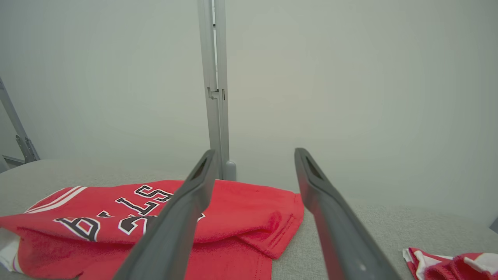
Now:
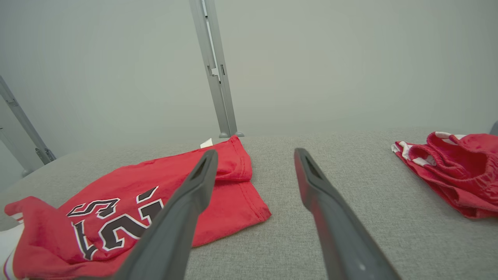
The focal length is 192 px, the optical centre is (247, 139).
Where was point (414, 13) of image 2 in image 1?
[444, 72]
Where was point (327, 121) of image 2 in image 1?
[328, 168]
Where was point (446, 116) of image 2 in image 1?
[459, 186]
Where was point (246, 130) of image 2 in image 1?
[239, 163]
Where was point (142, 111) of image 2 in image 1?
[130, 120]
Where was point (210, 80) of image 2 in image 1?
[208, 103]
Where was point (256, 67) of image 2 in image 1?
[260, 99]
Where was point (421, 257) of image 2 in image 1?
out of view
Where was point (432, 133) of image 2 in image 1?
[459, 256]
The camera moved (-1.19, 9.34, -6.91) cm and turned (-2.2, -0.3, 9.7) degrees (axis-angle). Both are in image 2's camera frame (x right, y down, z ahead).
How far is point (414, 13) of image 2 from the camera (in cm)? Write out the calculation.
Same point in image 1: (444, 72)
Lens distortion: too large to triangulate
Depth by eye ≈ 51.4 cm
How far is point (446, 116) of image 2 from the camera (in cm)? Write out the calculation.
Same point in image 1: (459, 186)
Lens distortion: too large to triangulate
Depth by eye ≈ 63.0 cm
